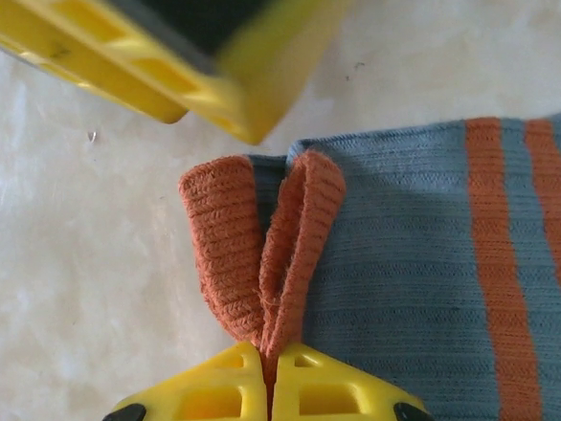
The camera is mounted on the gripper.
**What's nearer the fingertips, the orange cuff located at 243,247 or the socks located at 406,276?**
Relative to the fingertips, the closer of the orange cuff located at 243,247 and the socks located at 406,276 is the orange cuff.

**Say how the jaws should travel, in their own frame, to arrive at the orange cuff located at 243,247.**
In the end effector's own frame, reaching the orange cuff located at 243,247 takes a move of 0.006 m to the left, 0.023 m up and 0.019 m forward.

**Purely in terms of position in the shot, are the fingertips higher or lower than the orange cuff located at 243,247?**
In the shot, the fingertips appear lower than the orange cuff located at 243,247.

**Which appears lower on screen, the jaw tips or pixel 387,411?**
In the photo, pixel 387,411 appears lower than the jaw tips.

